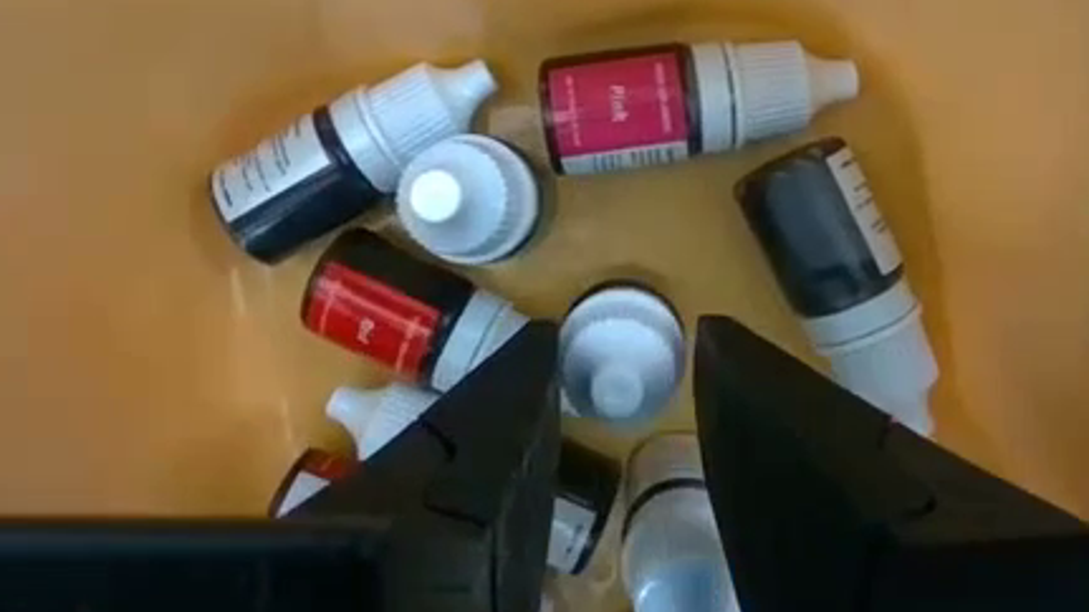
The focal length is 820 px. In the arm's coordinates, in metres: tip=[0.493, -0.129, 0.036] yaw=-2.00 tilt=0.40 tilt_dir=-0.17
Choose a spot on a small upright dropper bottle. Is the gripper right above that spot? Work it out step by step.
Small upright dropper bottle: at (617, 352)
Spot straight below the gripper: (636, 356)
Gap right in the image ≈ -0.003 m
Gap up in the image ≈ 0.001 m
Image right, in the arm's axes = (cos(yaw), sin(yaw)) = (cos(-2.00), sin(-2.00)) = (-0.416, -0.909)
Image up, in the arm's axes = (-sin(yaw), cos(yaw)) = (0.909, -0.416)
Move = gap right × image right + gap up × image up = -0.003 × (-0.416, -0.909) + 0.001 × (0.909, -0.416) = (0.002, 0.002) m
Goal = tip + move = (0.493, -0.129) + (0.002, 0.002) = (0.495, -0.127) m
Distance to move = √(0.002² + 0.002²) = 0.003 m
Lined up (within 0.02 m)? 0.003 < 0.02, so yes
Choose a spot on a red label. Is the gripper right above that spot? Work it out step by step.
Red label: at (397, 307)
Spot straight below the gripper: (636, 356)
Gap right in the image ≈ -0.037 m
Gap up in the image ≈ 0.005 m
Image right, in the arm's axes = (cos(yaw), sin(yaw)) = (cos(-2.00), sin(-2.00)) = (-0.416, -0.909)
Image up, in the arm's axes = (-sin(yaw), cos(yaw)) = (0.909, -0.416)
Move = gap right × image right + gap up × image up = -0.037 × (-0.416, -0.909) + 0.005 × (0.909, -0.416) = (0.020, 0.032) m
Goal = tip + move = (0.493, -0.129) + (0.020, 0.032) = (0.513, -0.097) m
Distance to move = √(0.020² + 0.032²) = 0.038 m
Lined up (within 0.02 m)? 0.038 ≥ 0.02, so no
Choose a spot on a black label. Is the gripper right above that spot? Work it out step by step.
Black label: at (334, 163)
Spot straight below the gripper: (636, 356)
Gap right in the image ≈ -0.047 m
Gap up in the image ≈ 0.028 m
Image right, in the arm's axes = (cos(yaw), sin(yaw)) = (cos(-2.00), sin(-2.00)) = (-0.416, -0.909)
Image up, in the arm's axes = (-sin(yaw), cos(yaw)) = (0.909, -0.416)
Move = gap right × image right + gap up × image up = -0.047 × (-0.416, -0.909) + 0.028 × (0.909, -0.416) = (0.045, 0.031) m
Goal = tip + move = (0.493, -0.129) + (0.045, 0.031) = (0.538, -0.098) m
Distance to move = √(0.045² + 0.031²) = 0.055 m
Lined up (within 0.02 m)? 0.055 ≥ 0.02, so no
